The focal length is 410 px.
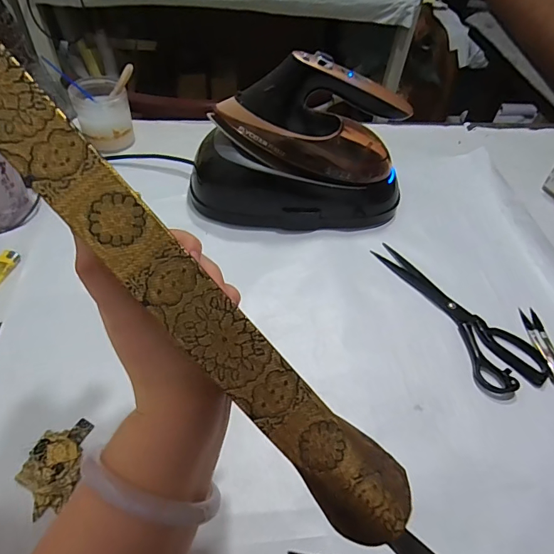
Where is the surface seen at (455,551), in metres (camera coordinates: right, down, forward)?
(0.155, 0.238, 0.356)

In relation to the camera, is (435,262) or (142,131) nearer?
(435,262)

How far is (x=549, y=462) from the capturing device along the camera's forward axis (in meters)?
0.399

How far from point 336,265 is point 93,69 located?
60.17 inches

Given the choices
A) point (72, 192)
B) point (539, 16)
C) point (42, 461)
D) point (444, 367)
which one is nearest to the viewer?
point (72, 192)

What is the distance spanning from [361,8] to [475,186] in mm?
1061

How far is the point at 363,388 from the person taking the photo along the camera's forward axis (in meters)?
0.439

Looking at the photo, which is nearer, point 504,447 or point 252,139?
point 504,447

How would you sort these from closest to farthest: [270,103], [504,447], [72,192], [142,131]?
[72,192] → [504,447] → [270,103] → [142,131]

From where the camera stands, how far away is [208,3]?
53.95 inches

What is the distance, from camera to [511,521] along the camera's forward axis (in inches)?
14.40

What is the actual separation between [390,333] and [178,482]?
31.8 centimetres

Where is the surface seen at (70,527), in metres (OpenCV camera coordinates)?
(-0.108, 0.131, 0.215)

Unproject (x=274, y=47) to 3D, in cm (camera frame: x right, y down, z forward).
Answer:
(-1.2, -100.6, 180.5)

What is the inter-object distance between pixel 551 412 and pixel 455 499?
14.7 centimetres

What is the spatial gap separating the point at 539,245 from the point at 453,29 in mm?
1721

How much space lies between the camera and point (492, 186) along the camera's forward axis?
2.122 feet

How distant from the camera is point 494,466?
39.6 centimetres

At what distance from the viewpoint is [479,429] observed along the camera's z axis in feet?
1.368

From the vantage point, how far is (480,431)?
16.38 inches

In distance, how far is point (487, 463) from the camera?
15.62 inches

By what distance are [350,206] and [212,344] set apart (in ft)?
1.711

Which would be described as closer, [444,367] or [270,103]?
[444,367]
